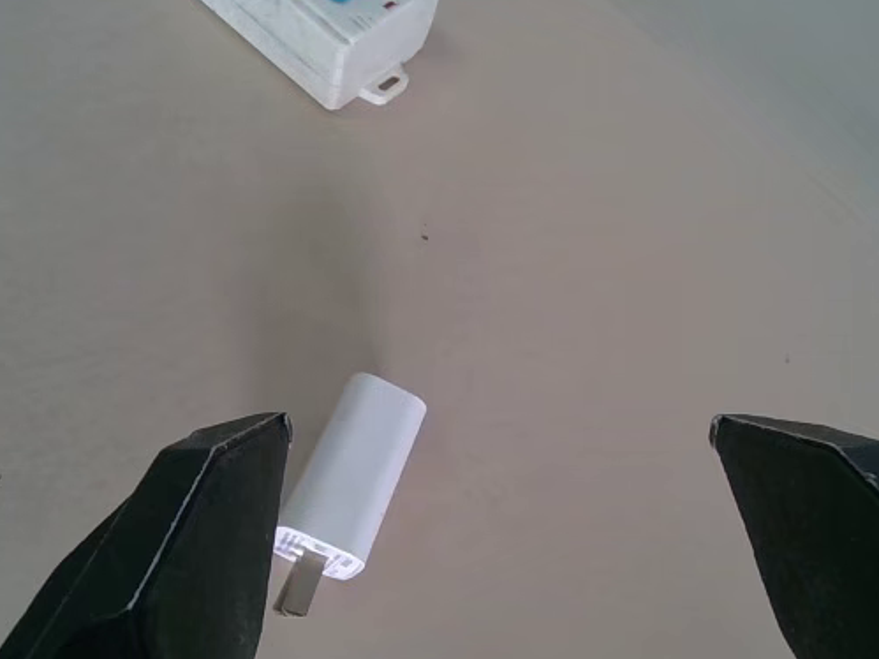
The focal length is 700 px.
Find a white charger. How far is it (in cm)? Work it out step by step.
Location: (333, 513)
Edge pixels: (298, 483), (383, 517)
Span in pixels = √((383 - 298)² + (517 - 483)²) = 92 px
True span ≈ 2.5 cm
Depth = focal length · true span / span in pixels = 700 · 2.5 / 92 = 19.0 cm
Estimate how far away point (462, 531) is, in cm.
20.6
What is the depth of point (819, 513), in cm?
7.7
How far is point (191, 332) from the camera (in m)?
0.203
